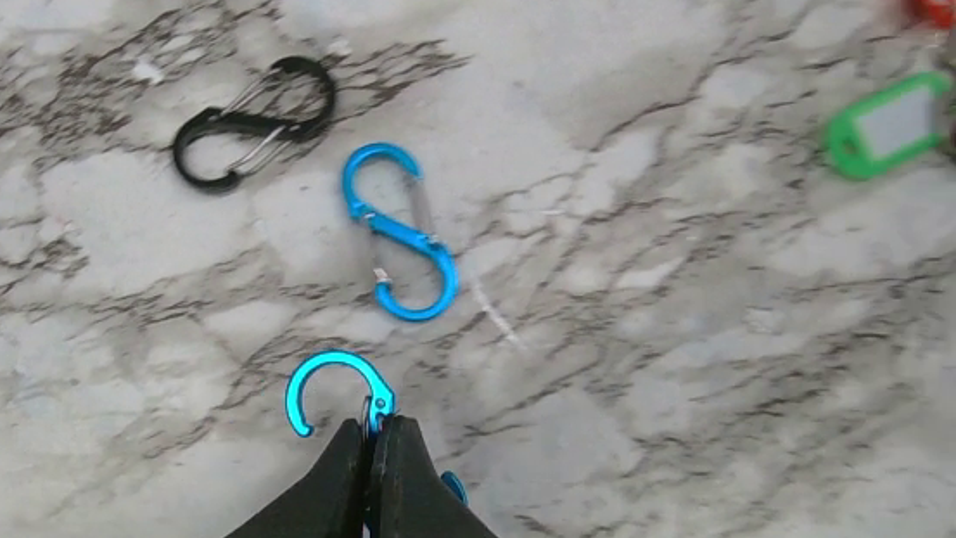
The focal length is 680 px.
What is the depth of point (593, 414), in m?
0.190
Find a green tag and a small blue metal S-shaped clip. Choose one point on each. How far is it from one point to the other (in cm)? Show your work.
Green tag: pixel (889, 128), depth ≈ 20.2 cm
Small blue metal S-shaped clip: pixel (420, 237), depth ≈ 18.6 cm
Gap across the image ≈ 14.6 cm
Depth gap = 20.2 - 18.6 = 1.6 cm
Straight-line distance = √(gap across the image² + depth gap²) = √(14.6² + 1.6²) = 14.7 cm
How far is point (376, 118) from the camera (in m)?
0.196
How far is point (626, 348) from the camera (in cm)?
19.3
